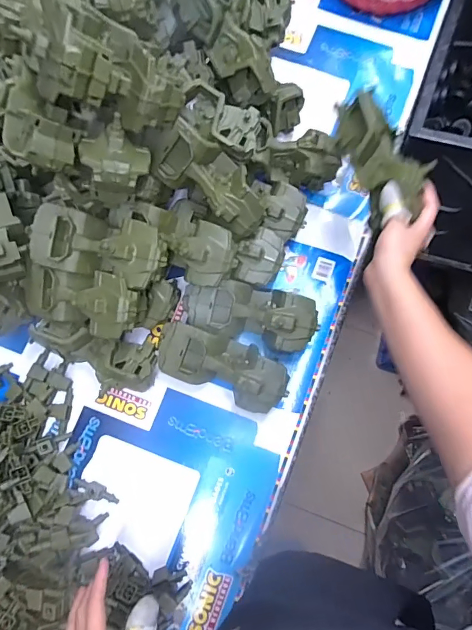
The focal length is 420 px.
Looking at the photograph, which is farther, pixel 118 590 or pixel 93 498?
pixel 93 498

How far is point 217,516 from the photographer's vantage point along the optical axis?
0.547 meters

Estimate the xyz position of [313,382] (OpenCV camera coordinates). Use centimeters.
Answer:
(11.3, 10.1, 60.5)

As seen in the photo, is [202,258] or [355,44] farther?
[355,44]

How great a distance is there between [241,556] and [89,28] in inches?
24.76

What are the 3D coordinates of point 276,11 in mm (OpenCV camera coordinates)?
(55, -418, 645)

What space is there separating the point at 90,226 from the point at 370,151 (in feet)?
1.178

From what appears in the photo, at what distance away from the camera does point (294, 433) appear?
577 mm

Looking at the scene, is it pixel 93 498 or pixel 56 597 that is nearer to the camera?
pixel 56 597

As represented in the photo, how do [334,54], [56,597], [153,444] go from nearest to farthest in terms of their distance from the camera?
[56,597], [153,444], [334,54]

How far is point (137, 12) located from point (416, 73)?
0.508m

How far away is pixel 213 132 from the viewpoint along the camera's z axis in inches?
21.80

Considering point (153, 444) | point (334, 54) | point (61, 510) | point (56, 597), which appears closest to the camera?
point (56, 597)

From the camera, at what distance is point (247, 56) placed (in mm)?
609

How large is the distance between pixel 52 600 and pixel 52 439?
198 mm

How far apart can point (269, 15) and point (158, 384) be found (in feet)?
1.790

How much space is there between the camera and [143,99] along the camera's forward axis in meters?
0.459

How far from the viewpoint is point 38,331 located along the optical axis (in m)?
0.555

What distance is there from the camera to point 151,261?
0.500 m

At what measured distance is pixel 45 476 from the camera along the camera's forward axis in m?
0.531

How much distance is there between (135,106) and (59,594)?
0.549 m

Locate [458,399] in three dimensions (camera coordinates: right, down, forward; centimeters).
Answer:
(20.4, 8.0, 38.2)

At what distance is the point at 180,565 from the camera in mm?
519
